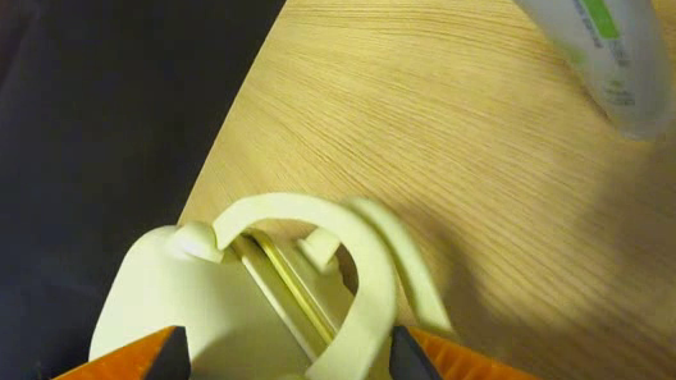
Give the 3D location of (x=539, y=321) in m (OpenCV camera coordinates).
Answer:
(0.104, 0.077, 0.181)

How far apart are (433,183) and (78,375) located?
0.231 metres

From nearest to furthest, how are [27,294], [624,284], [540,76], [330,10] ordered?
[624,284] < [540,76] < [330,10] < [27,294]

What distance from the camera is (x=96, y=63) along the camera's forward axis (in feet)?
1.444

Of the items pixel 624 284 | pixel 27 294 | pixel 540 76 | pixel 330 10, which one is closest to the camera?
pixel 624 284

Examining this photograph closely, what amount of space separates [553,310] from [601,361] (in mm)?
42

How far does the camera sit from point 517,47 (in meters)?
0.228

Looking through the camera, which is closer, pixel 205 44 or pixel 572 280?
pixel 572 280

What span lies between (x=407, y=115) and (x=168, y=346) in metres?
0.241

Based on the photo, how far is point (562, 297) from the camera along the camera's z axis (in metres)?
0.176

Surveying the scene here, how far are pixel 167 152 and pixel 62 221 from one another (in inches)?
8.39

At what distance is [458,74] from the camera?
26.5cm

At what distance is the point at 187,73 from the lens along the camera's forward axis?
52.4 centimetres

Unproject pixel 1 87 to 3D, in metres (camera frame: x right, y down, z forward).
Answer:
(-0.423, -0.141, 0.375)

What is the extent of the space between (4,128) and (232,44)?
0.350 metres

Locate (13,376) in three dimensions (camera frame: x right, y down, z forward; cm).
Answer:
(-68.0, 49.4, 59.6)

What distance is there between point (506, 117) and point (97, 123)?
0.505m

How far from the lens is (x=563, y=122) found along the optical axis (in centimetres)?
19.7

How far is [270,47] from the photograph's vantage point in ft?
1.758

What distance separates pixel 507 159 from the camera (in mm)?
223

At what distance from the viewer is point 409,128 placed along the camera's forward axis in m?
0.297

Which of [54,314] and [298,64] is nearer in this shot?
[298,64]

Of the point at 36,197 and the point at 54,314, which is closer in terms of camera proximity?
the point at 36,197
